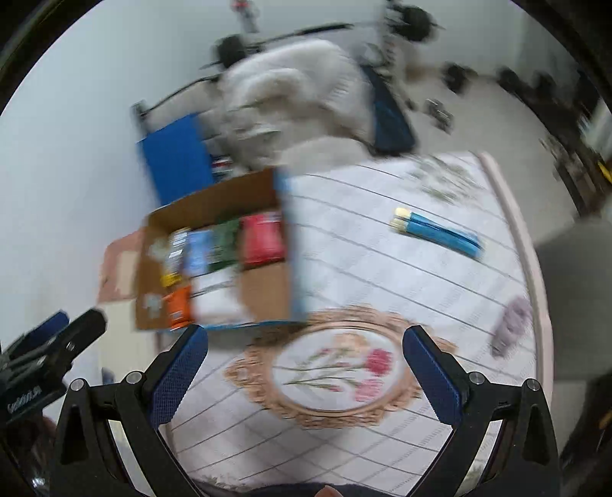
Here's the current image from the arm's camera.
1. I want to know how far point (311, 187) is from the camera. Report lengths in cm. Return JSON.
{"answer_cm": 45.7}
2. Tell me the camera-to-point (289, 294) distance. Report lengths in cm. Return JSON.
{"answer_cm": 39.7}
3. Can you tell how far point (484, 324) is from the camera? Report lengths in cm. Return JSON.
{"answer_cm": 30.8}
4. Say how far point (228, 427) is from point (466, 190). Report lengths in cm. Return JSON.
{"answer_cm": 65.9}
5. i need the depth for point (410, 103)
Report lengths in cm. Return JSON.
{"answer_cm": 135.5}
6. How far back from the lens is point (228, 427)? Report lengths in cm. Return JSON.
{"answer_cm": 34.4}
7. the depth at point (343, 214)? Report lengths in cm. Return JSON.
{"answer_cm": 42.5}
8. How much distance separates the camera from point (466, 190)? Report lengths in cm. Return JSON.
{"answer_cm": 38.5}
